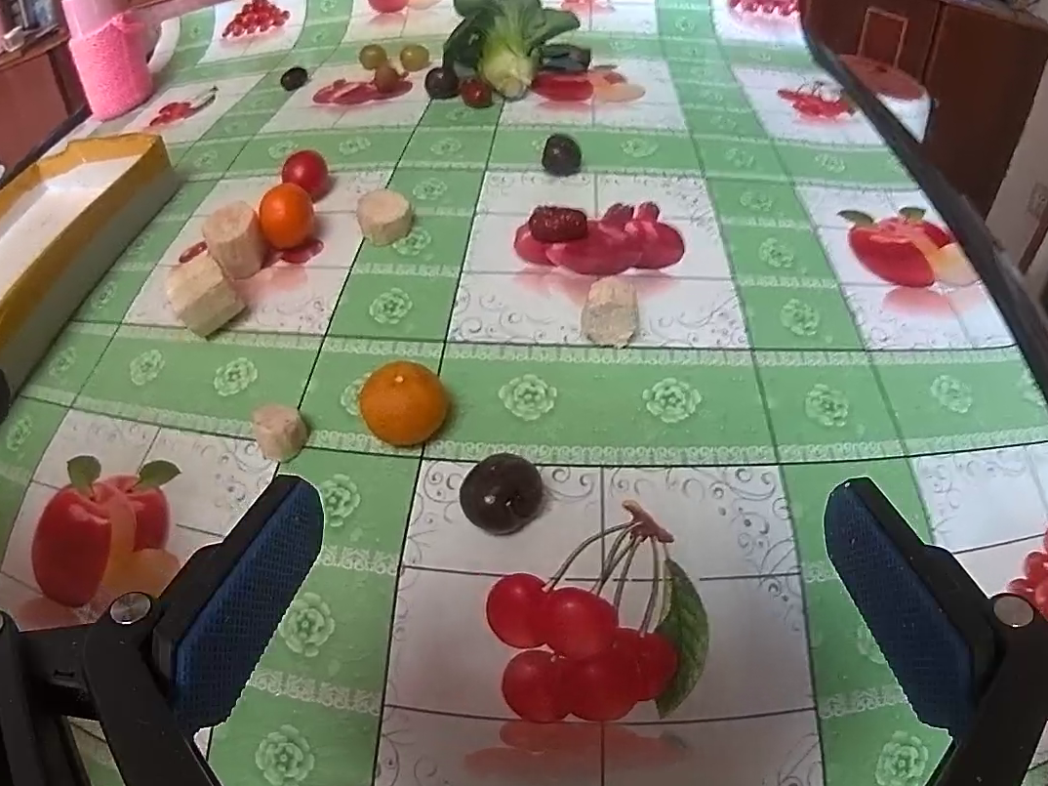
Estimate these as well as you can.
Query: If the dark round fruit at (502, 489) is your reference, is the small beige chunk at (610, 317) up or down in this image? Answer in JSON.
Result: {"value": "up"}
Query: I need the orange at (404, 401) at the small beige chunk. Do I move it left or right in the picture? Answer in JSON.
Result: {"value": "right"}
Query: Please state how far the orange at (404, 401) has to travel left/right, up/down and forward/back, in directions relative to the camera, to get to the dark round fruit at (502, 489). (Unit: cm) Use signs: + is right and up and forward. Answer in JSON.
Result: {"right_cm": 3.7, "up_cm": -2.5, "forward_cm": -2.0}
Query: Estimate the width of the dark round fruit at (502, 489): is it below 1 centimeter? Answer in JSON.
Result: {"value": false}
